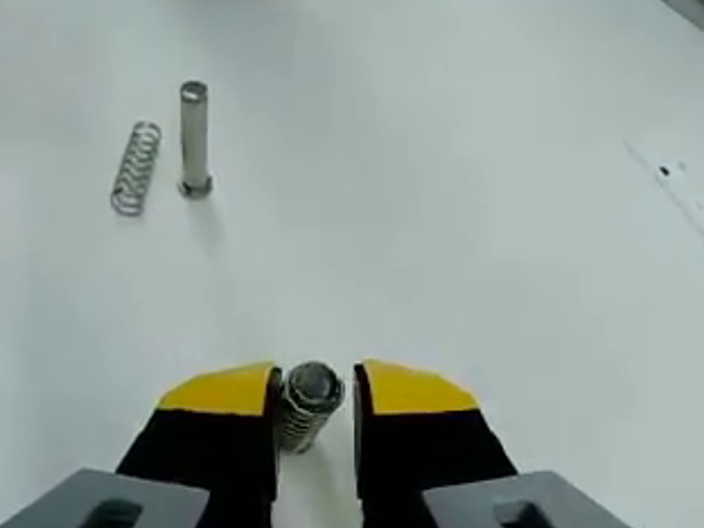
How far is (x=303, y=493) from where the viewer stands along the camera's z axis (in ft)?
0.50

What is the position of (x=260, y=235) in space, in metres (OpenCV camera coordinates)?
(-0.041, -0.012, 0.211)

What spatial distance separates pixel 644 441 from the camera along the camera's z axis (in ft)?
0.60

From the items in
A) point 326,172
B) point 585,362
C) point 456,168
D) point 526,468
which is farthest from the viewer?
point 456,168

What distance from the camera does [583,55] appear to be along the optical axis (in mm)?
417

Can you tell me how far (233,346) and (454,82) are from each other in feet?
0.81

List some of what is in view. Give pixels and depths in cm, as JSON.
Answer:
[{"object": "sprung pin", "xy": [305, 400], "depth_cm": 12.2}]

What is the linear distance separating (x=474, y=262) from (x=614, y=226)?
11.2cm

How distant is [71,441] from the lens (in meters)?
0.14

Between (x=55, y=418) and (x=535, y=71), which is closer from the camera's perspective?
(x=55, y=418)

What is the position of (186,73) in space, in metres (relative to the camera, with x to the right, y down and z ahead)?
(-0.104, -0.117, 0.269)

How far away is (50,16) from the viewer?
0.28 meters

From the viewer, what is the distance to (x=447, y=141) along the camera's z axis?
11.01 inches

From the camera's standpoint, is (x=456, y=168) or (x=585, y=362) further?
(x=456, y=168)

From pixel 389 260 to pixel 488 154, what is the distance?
111 millimetres

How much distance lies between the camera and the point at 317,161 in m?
0.25

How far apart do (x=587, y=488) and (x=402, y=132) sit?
0.714 feet

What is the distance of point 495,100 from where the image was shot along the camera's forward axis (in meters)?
0.32
